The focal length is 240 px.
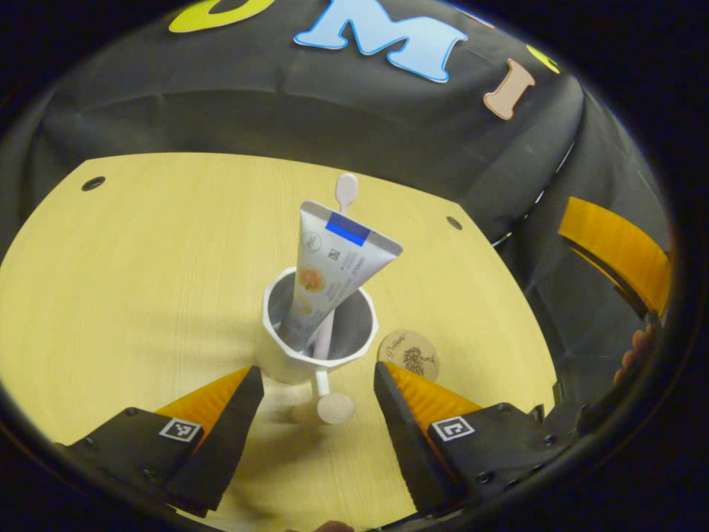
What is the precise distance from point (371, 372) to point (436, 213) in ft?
1.854

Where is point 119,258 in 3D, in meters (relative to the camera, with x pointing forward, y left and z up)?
(0.206, 0.323, 0.017)

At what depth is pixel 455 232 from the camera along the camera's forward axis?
0.645 meters

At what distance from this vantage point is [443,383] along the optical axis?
0.292 metres

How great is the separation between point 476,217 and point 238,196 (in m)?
0.841

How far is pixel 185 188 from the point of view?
348 mm

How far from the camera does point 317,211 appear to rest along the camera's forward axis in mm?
109

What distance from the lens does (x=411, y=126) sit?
0.523m

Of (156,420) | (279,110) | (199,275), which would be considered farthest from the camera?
(279,110)

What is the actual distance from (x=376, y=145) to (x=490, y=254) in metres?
0.501

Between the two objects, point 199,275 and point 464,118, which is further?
point 464,118

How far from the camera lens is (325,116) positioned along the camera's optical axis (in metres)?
0.466

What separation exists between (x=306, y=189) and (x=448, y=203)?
0.564 meters

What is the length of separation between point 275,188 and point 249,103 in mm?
271

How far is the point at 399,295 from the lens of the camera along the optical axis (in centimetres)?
37.7

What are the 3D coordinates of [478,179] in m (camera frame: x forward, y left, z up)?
(0.673, -0.428, 0.330)

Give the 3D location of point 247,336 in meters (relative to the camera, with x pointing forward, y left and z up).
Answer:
(0.235, 0.118, -0.090)

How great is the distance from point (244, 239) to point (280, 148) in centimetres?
35.9

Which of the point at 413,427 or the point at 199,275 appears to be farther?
the point at 199,275

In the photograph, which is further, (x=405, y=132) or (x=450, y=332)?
(x=405, y=132)

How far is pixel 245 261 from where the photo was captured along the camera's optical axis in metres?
0.302

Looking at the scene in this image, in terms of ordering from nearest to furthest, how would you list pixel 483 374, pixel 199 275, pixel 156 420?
pixel 156 420 < pixel 199 275 < pixel 483 374

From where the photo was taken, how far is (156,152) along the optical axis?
407 mm
